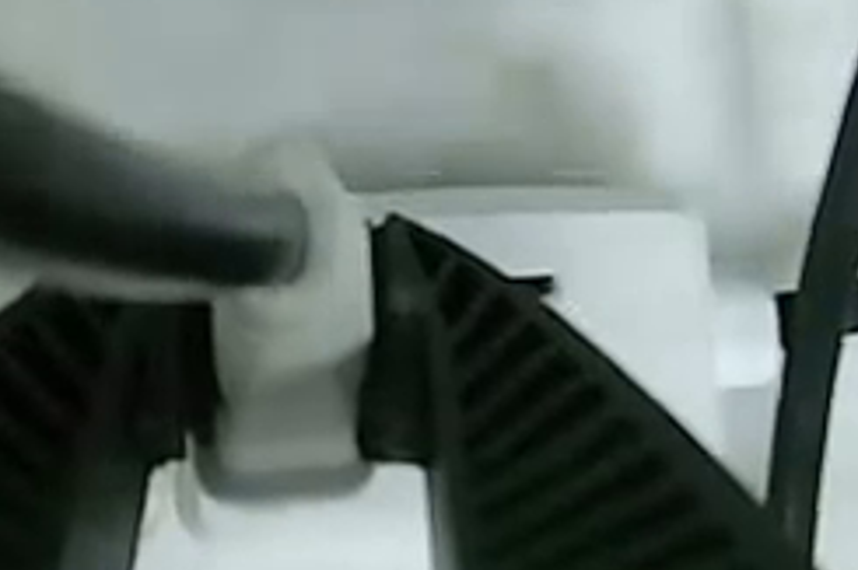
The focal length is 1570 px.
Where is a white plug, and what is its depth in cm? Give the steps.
Location: (281, 417)
Opposite edges: (211, 320), (372, 324)
Apparent span = sqrt((372 - 211)^2 + (324 - 320)^2) = 161 px
Physical span ≈ 1.3 cm
Distance from the camera = focal length * physical span / apparent span = 1570 * 1.3 / 161 = 12.7 cm
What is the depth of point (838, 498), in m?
0.144
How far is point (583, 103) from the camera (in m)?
0.137
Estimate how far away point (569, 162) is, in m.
0.138
